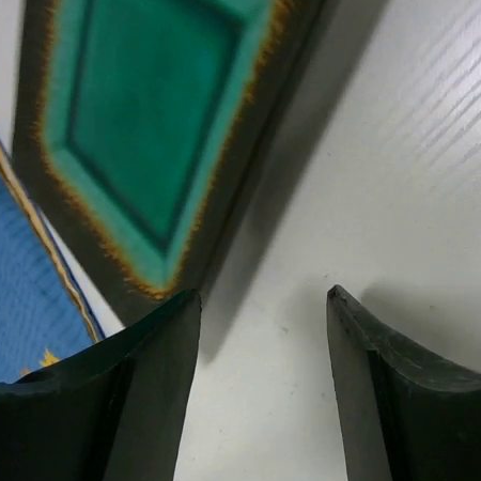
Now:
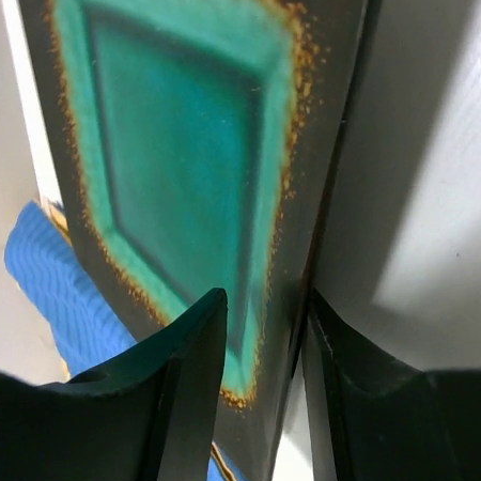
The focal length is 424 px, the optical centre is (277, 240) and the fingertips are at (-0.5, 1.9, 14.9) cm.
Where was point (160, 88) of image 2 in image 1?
[152, 18]
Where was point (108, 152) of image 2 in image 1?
[80, 71]
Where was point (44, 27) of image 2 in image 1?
out of view
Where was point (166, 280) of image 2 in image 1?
[109, 192]
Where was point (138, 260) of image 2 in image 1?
[83, 173]
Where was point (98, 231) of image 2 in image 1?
[45, 144]
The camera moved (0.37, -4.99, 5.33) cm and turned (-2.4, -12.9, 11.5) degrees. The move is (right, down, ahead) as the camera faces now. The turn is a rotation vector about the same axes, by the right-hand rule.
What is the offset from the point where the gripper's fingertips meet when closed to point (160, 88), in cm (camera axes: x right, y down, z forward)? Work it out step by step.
Same point in image 1: (152, 18)
Lens distortion: small
Without the rotation = (152, 18) rotated by (2.4, 12.9, -11.5) degrees = (207, 26)
Shift in y = 26 - 88 = -62 px
Pixels from centre = 26 - 240 = -214 px
Depth = (focal length * move down - pixels from centre * move ahead) / shift = (424 * (-4.99) - (-214) * 5.33) / (-62) = (-2115.76 - (-1140.62)) / (-62) = -975.14 / (-62) = 15.7 cm
Right of the camera = (x - centre x) * depth / focal length = (160 - 277) * 15.7 / 424 = -4.3 cm
Down from the camera = (y - centre y) * depth / focal length = (88 - 240) * 15.7 / 424 = -5.6 cm
From the fingertips = (right, down, depth) - fingertips = (-4.3, -5.6, 15.7) - (-0.5, 1.9, 14.9) = (-3.8, -7.5, 0.8) cm
Would the fingertips close on that exact spot? no
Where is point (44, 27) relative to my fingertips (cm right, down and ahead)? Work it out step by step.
Same point in image 1: out of view, so can't triangulate
Depth ~ 19.9 cm
Right of the camera ~ -11.1 cm
Down from the camera ~ -10.2 cm
From the fingertips = (right, down, depth) - fingertips = (-11.1, -10.2, 19.9) - (-0.5, 1.9, 14.9) = (-10.6, -12.1, 5.0) cm
Would the fingertips close on that exact spot? no
